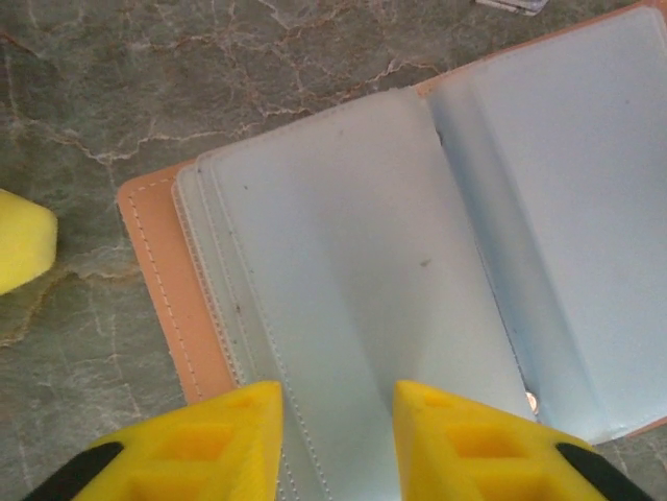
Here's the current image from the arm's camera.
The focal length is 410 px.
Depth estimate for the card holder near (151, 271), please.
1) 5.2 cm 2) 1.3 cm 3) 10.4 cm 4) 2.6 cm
3)
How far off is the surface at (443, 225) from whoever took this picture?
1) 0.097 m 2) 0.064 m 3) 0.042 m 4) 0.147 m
1)
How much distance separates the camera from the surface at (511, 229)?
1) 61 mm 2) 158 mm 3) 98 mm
3)
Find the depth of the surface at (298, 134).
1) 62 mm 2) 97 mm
2)
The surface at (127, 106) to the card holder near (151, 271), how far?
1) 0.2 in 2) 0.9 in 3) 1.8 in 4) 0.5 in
3)
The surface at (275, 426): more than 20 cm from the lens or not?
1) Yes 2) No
2)
